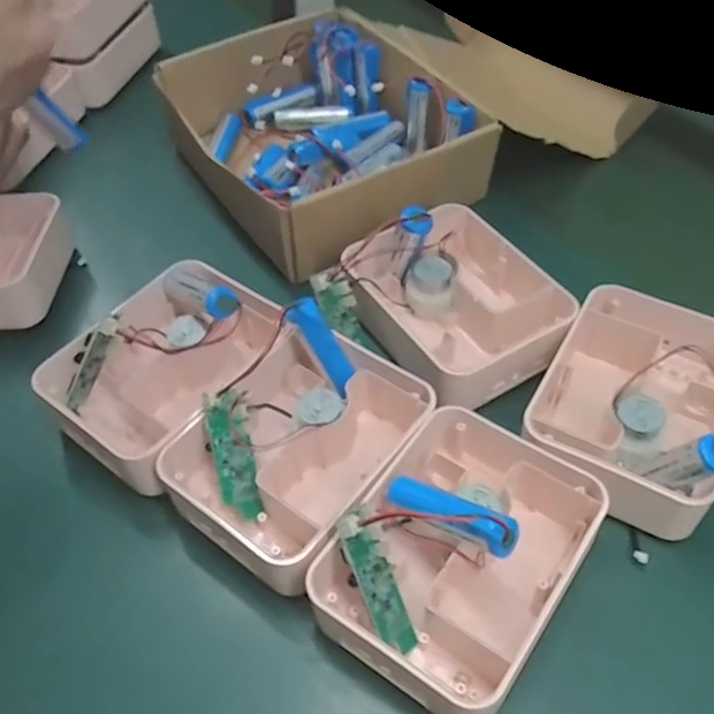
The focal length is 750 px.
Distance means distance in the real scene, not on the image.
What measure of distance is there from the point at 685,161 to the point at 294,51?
1.095 ft

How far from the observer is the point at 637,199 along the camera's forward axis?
0.595 meters

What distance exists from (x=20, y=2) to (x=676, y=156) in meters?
0.509

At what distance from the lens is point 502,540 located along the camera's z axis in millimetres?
321

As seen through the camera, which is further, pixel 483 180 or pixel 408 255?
pixel 483 180

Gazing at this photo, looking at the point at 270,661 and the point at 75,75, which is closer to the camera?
the point at 270,661

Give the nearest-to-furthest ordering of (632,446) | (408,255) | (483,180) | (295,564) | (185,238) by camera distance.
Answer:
(295,564)
(632,446)
(408,255)
(483,180)
(185,238)

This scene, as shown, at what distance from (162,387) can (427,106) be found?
289 millimetres

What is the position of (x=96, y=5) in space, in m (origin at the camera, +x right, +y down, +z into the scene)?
(-0.219, -0.295, 0.630)

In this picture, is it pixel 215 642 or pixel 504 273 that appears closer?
pixel 215 642

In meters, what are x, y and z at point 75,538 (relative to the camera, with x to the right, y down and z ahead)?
(-0.155, 0.100, 0.417)

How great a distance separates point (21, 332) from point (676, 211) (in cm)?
49.0

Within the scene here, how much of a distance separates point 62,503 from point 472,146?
347 mm

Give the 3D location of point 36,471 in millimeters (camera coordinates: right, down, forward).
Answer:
(-186, 66, 438)

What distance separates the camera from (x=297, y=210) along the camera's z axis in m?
0.472

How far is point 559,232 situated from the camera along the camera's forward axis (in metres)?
0.553

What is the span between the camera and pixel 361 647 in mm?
345

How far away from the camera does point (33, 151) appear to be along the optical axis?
1.921 ft

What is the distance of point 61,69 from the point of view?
0.613m

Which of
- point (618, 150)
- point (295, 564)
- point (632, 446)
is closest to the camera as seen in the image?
point (295, 564)

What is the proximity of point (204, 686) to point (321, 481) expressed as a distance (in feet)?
0.383

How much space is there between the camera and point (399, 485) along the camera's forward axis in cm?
37.2

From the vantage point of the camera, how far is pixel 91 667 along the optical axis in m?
0.393
